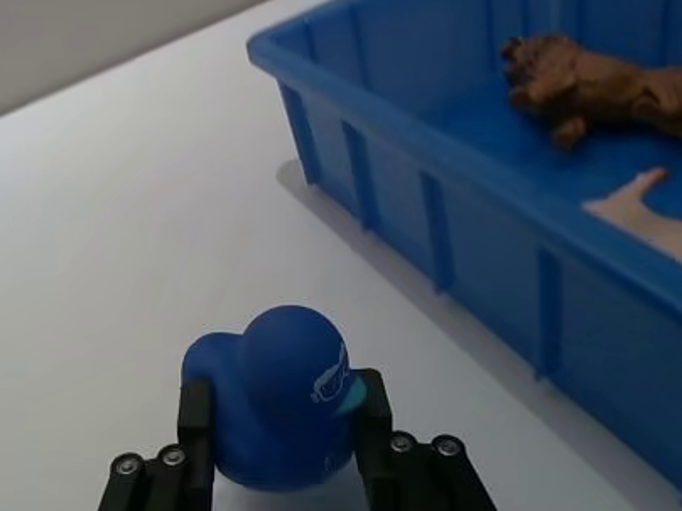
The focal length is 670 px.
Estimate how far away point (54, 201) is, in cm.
35.0
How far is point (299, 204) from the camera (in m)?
0.298
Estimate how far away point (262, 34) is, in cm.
27.3
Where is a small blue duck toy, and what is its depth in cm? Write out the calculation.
Pixel: (286, 385)
Edges: (214, 427), (353, 373)
Size in pixels = √((353 − 214)² + (427 − 373)²) = 149 px
Real size ≈ 3.6 cm
Distance from the camera = focal length × real size ÷ size in pixels = 670 × 3.6 ÷ 149 = 16.2 cm
